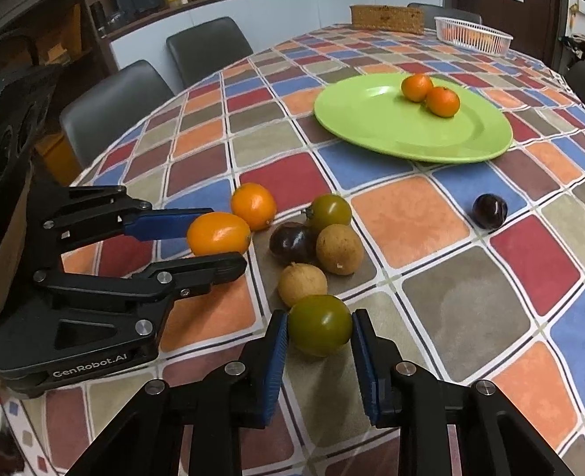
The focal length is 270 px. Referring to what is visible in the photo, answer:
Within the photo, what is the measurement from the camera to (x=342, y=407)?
11.2 cm

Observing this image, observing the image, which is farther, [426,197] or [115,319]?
[426,197]

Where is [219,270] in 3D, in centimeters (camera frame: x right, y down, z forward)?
(-3.7, 1.6, 13.5)

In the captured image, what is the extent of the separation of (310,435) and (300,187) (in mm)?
175

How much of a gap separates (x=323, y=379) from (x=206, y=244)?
0.093 meters

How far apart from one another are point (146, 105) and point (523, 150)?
954 mm

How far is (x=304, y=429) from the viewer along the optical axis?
0.109 metres

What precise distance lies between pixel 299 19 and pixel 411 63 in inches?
57.71

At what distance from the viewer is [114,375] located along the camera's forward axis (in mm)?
140

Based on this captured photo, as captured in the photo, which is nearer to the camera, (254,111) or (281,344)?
(281,344)

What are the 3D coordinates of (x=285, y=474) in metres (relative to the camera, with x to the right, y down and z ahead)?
(-0.007, 0.113, 0.095)

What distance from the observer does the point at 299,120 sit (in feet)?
0.957

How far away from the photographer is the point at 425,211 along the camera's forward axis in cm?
17.8

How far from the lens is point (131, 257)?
0.206m

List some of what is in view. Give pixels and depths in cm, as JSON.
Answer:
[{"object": "green tomato", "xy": [320, 325], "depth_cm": 10.6}]

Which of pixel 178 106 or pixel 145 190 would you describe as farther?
pixel 178 106

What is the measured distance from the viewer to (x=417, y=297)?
0.461 feet

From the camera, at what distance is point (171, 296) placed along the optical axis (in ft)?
0.356
